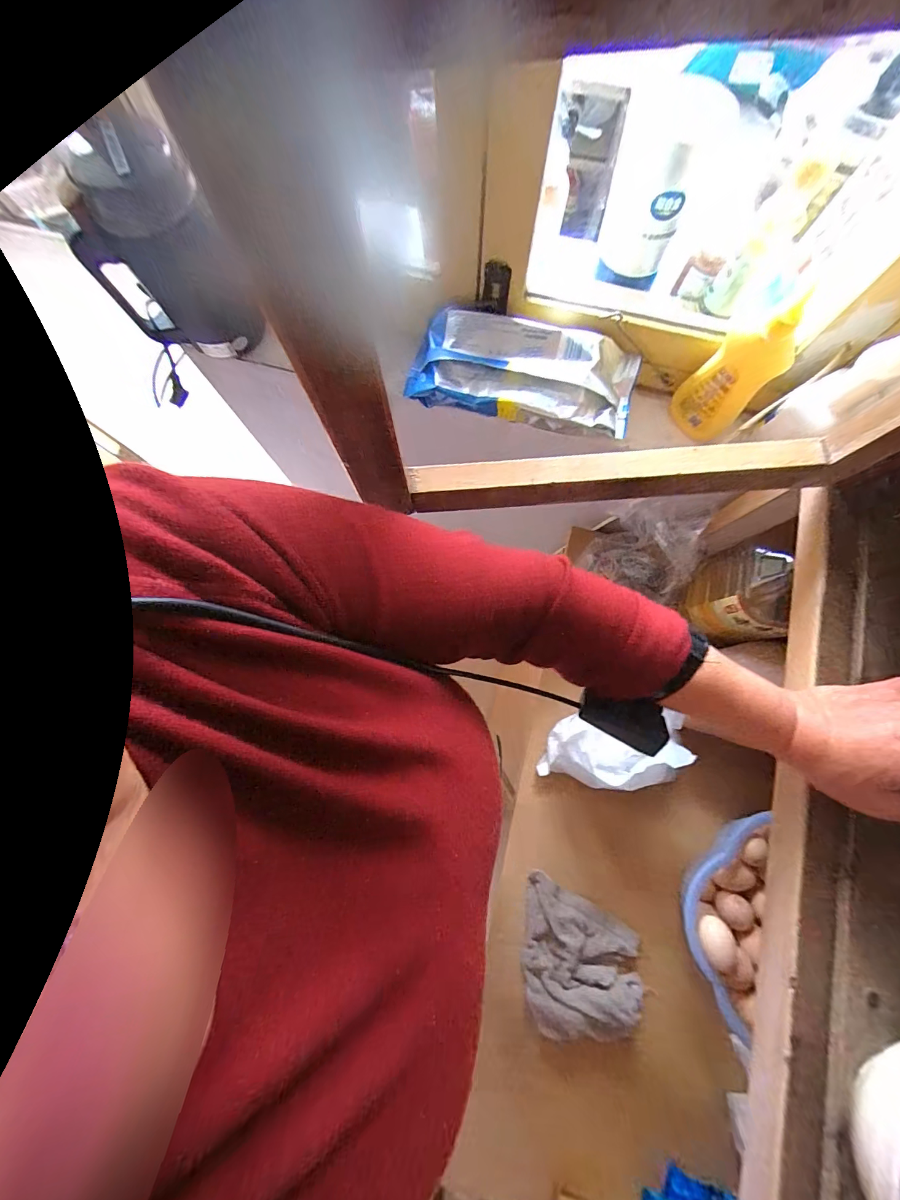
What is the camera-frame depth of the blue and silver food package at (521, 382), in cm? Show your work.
Edges: (418, 350), (632, 392)
Actual size across the line of sight ~ 24.9 cm
Apparent size = sqrt((632 - 418)**2 + (392 - 350)**2) = 218 px
Focal length ~ 410 px
Depth = focal length * actual size / apparent size = 410 * 24.9 / 218 = 46.8 cm
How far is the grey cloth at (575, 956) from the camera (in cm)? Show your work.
Edges: (549, 876), (549, 1038)
Actual size across the line of sight ~ 22.2 cm
Apparent size = 1038 - 876 = 162 px
Depth = focal length * actual size / apparent size = 410 * 22.2 / 162 = 56.2 cm
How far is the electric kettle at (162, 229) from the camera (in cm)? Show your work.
Edges: (100, 109), (224, 358)
Actual size across the line of sight ~ 30.1 cm
Apparent size = sqrt((224 - 100)**2 + (358 - 109)**2) = 278 px
Depth = focal length * actual size / apparent size = 410 * 30.1 / 278 = 44.4 cm
